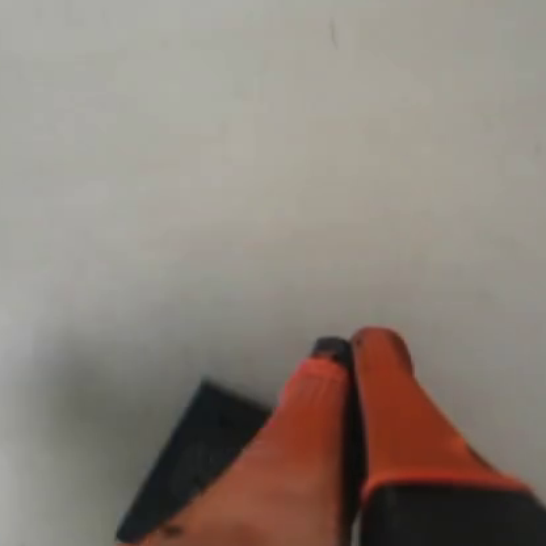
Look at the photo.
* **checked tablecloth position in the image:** Not in this picture.
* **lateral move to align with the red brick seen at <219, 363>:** Not in frame.
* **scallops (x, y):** Can't see any scallops.
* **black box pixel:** <197, 456>
